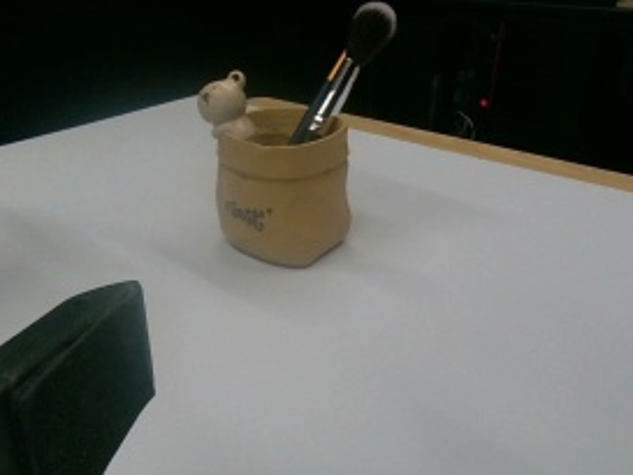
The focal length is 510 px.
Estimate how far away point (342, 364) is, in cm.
23.7
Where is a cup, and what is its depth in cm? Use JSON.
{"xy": [284, 207], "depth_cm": 28.3}
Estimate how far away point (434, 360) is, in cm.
24.0
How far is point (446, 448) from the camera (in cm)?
19.8
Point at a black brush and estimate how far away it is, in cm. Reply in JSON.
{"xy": [376, 26], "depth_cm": 28.5}
